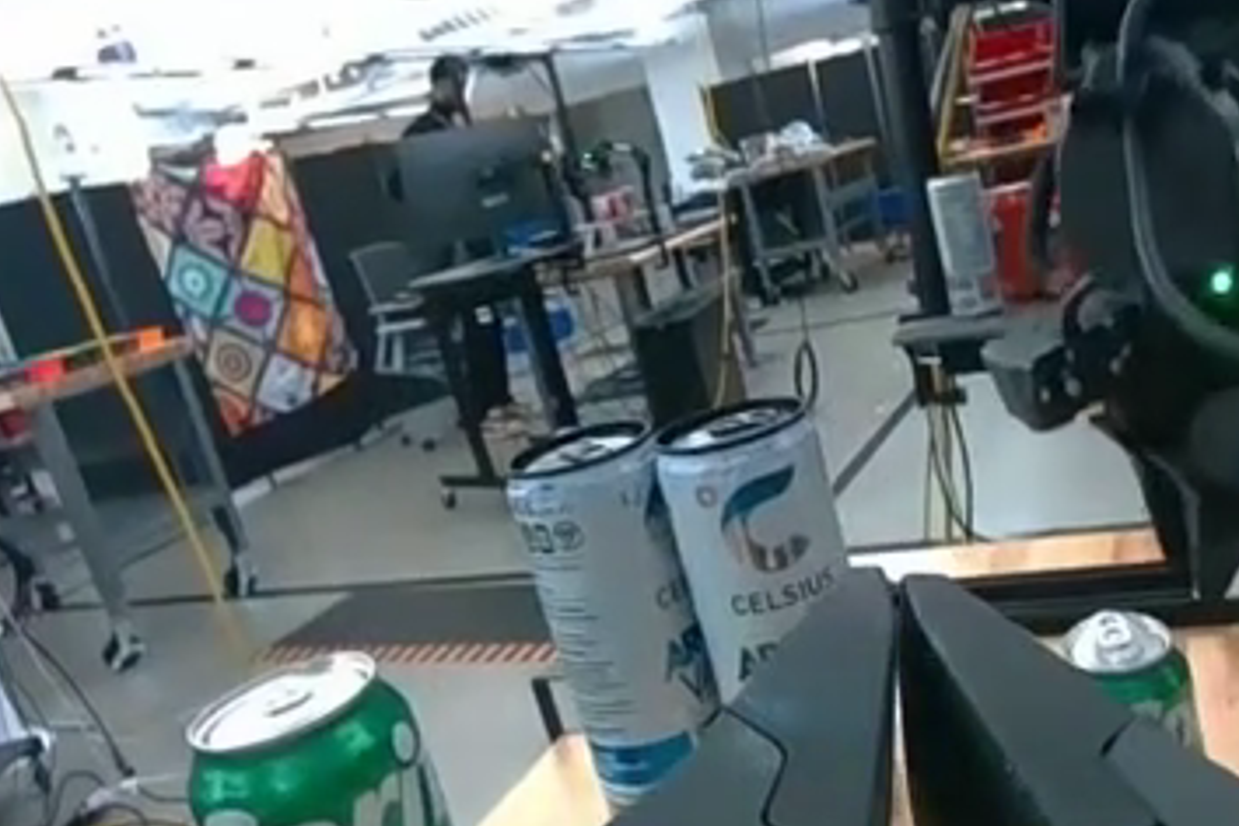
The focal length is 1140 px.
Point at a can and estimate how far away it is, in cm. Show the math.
Pixel: (309, 757)
Endpoints: (194, 752), (425, 752)
Span in pixels = 425 - 194 = 231 px
Real span ≈ 6.2 cm
Depth = focal length × real span / span in pixels = 1140 × 6.2 / 231 = 30.6 cm
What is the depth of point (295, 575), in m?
4.166
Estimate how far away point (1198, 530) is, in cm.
46.4
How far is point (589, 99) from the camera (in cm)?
530.6
